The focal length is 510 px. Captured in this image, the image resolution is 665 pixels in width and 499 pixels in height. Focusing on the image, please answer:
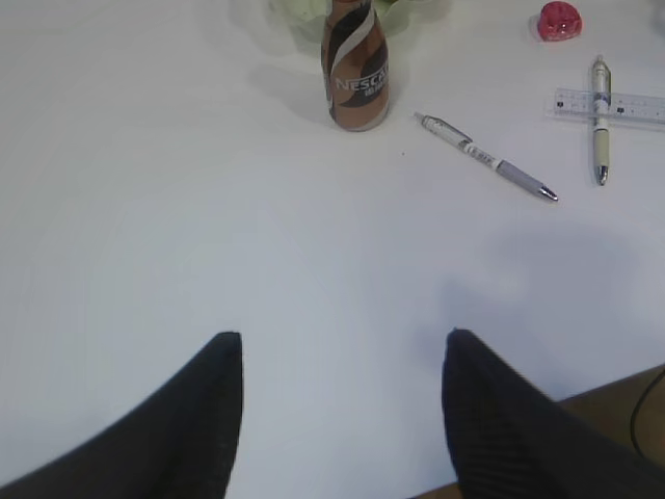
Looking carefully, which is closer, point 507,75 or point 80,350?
point 80,350

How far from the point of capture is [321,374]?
0.377 meters

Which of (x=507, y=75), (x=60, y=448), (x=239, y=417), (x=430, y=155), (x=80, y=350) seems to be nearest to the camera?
(x=239, y=417)

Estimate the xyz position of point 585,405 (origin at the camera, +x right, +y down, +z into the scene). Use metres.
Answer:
(0.175, 0.119, 0.356)

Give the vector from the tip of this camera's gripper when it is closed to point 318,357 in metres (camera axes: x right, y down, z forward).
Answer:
(-0.013, 0.061, 0.263)

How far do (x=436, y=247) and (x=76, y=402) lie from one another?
302 mm

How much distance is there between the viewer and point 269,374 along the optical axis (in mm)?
382

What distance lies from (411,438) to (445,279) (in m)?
0.121

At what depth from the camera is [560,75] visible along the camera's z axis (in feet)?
1.604

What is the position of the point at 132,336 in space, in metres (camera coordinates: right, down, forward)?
(-0.159, 0.082, 0.409)

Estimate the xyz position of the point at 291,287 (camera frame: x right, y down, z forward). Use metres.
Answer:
(-0.034, 0.044, 0.414)

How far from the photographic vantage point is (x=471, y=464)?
10.0cm

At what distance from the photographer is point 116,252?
448mm

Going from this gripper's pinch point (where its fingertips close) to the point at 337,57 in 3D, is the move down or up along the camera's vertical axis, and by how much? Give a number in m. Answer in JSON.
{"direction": "up", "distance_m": 0.173}

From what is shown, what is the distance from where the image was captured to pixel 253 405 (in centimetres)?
37.2

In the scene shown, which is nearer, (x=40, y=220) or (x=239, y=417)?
(x=239, y=417)

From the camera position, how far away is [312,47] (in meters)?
0.545

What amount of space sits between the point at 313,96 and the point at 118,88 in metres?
0.211

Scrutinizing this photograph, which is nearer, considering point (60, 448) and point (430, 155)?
point (60, 448)

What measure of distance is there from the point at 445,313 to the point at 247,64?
334 millimetres

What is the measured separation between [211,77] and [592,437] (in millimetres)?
529

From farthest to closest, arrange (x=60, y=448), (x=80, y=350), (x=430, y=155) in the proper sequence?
1. (x=430, y=155)
2. (x=80, y=350)
3. (x=60, y=448)

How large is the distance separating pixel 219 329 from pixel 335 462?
13.3cm

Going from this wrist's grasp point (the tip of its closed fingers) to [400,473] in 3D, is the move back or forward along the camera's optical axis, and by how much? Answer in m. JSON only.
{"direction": "forward", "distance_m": 0.220}

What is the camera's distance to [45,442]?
0.377m

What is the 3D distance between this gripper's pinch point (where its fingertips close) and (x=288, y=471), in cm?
26.5

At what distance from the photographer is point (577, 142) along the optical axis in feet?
1.475
